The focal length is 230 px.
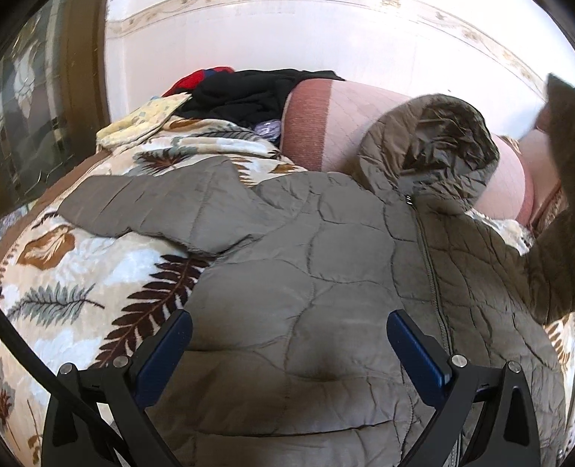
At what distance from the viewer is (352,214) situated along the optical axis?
0.993 feet

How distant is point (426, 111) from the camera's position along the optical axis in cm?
30.6

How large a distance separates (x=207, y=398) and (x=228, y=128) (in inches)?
20.50

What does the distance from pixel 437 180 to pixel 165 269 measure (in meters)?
0.512

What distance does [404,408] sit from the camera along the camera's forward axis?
0.119m

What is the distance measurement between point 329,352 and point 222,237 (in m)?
0.144

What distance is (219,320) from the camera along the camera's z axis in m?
0.167

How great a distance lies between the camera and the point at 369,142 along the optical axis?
1.172 feet

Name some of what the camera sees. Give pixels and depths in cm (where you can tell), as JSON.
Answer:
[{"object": "pink bolster cushion", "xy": [329, 117], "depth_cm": 45.1}, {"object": "grey-brown quilted jacket", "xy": [299, 278], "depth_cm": 21.0}, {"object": "leaf-patterned blanket", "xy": [67, 278]}]

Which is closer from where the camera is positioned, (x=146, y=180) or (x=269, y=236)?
(x=269, y=236)

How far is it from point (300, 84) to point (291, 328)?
579 millimetres

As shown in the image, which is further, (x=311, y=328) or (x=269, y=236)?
(x=269, y=236)

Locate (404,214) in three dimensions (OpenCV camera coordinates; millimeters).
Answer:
(181, -31, 323)

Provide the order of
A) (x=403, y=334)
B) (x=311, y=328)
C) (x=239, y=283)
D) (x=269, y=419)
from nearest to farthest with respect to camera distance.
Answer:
(x=403, y=334) → (x=269, y=419) → (x=311, y=328) → (x=239, y=283)

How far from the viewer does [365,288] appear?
210mm

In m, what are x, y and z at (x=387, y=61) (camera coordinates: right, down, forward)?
(0.313, -0.554, 0.527)

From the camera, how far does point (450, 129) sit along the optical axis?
32.8 cm

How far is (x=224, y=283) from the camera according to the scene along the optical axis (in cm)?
19.5
